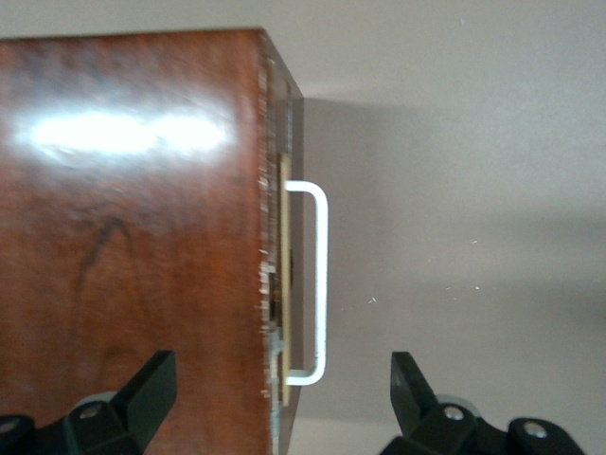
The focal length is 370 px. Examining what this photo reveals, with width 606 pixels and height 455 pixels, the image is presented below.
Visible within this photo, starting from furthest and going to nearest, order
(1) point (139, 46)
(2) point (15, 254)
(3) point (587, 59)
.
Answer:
(3) point (587, 59), (2) point (15, 254), (1) point (139, 46)

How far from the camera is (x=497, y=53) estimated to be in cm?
39.5

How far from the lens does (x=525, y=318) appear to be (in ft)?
1.43

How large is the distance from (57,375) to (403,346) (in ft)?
1.19

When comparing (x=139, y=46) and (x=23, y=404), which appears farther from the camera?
(x=23, y=404)

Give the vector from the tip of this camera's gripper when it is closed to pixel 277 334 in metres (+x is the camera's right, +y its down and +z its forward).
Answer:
(-0.010, 0.012, 0.103)

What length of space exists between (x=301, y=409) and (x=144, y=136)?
405 mm

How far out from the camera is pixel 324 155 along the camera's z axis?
433 mm

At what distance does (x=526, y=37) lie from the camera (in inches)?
15.32

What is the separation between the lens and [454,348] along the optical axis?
1.479ft

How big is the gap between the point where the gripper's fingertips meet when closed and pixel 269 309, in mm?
78

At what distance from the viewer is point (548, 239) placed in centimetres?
41.9

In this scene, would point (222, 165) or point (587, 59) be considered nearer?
point (222, 165)

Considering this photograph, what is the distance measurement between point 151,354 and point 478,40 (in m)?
0.44

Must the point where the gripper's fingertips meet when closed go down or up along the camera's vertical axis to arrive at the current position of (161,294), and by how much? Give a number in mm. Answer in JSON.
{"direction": "up", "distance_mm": 21}

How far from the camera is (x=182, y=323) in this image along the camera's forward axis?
24.4 centimetres

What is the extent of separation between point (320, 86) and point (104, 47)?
249 millimetres

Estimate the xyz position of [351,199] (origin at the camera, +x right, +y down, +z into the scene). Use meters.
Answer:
(0.054, -0.038, 0.437)

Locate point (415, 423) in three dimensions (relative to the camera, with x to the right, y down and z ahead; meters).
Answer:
(0.035, 0.061, 0.116)

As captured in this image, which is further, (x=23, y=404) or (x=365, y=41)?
(x=365, y=41)

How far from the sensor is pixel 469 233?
0.43 m

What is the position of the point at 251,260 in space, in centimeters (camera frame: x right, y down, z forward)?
(-3.4, 1.8, 23.2)

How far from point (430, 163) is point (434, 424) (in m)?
0.36

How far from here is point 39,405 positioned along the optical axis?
26.7 cm

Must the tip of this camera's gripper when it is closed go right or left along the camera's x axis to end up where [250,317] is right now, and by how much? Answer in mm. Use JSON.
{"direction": "left", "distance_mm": 26}

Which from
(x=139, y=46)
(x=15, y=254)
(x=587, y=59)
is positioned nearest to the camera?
(x=139, y=46)

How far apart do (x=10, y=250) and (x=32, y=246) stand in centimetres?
1.7
